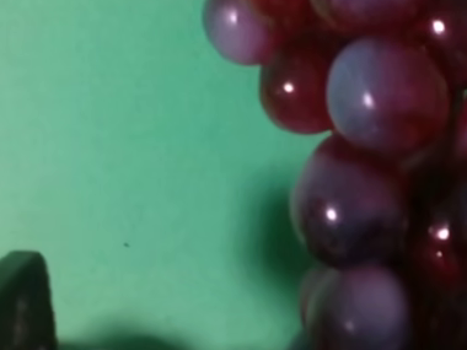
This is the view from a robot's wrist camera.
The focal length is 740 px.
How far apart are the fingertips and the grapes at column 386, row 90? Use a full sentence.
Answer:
The Euclidean distance from the gripper fingertips to the grapes at column 386, row 90 is 1.4 inches.
